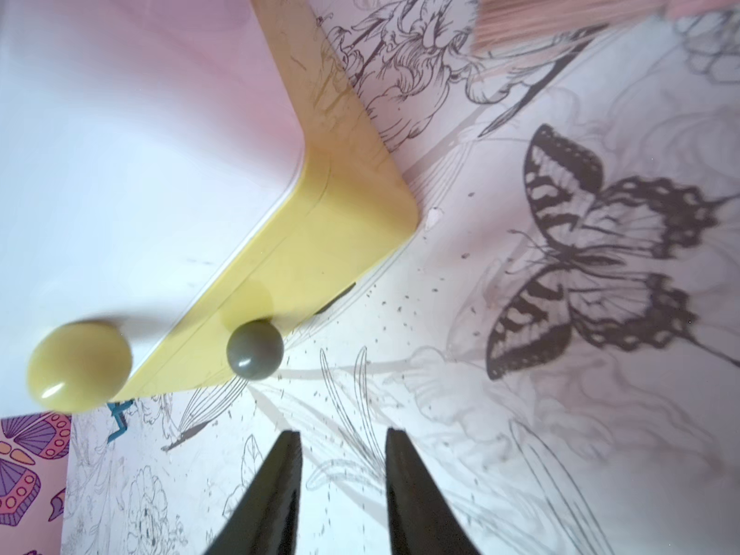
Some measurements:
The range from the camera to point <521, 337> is 4.8 in.
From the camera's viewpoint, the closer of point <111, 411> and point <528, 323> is point <528, 323>.
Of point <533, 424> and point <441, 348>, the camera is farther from point <441, 348>.
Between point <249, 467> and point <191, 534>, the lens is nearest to point <249, 467>.
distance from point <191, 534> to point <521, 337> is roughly 11.2 in
